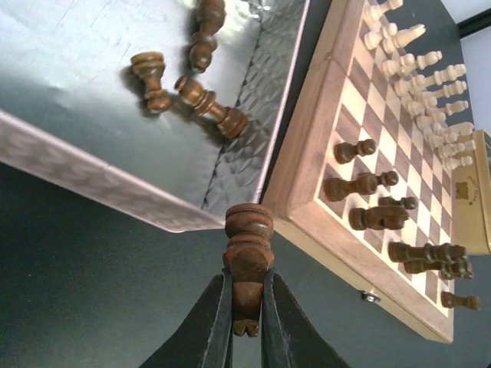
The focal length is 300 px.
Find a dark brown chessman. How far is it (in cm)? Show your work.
Pixel: (149, 65)
Endpoints: (146, 52), (156, 111)
Span in the image = √((156 - 146)² + (111 - 52)²) = 60 px
Actual span ≈ 2.8 cm
Depth = focal length × actual span / span in the image = 300 × 2.8 / 60 = 14.0 cm
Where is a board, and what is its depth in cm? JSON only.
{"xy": [348, 103], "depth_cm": 24.5}
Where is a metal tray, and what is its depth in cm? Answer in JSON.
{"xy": [77, 129], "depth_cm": 13.2}
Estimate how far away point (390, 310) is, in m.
0.279
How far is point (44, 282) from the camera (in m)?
0.117
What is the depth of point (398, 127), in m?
0.306
